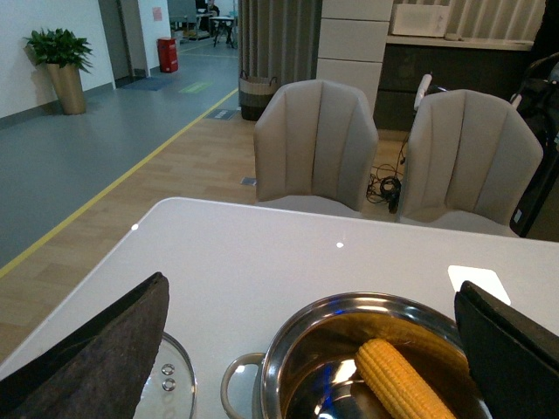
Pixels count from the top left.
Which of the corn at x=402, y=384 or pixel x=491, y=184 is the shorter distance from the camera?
the corn at x=402, y=384

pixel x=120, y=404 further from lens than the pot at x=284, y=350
no

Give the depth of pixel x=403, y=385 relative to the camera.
361 mm

